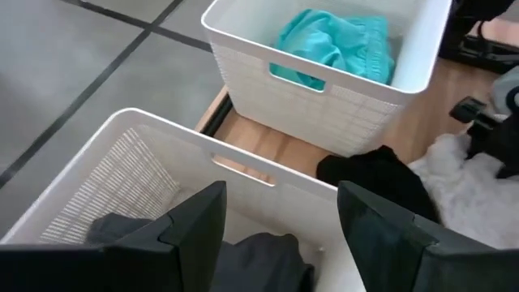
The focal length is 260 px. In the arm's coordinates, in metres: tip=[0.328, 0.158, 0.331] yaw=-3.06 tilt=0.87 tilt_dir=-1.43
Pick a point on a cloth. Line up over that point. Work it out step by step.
Cloth: at (374, 169)
Spot straight below the gripper: (284, 266)
Offset right in the image ≈ 0.158 m
Offset up in the image ≈ 0.152 m
Image right, in the arm's axes = (cos(yaw), sin(yaw)) = (cos(-3.06), sin(-3.06)) = (-0.997, -0.082)
Image up, in the arm's axes = (-sin(yaw), cos(yaw)) = (0.082, -0.997)
Move = offset right × image right + offset up × image up = 0.158 × (-0.997, -0.082) + 0.152 × (0.082, -0.997) = (-0.145, -0.164) m
New position = tip + move = (0.328, 0.158) + (-0.145, -0.164) = (0.183, -0.006) m
Distance to move = √((-0.145)² + (-0.164)²) = 0.219 m
Already lined up (within 0.02 m)? 0.219 ≥ 0.02, so no
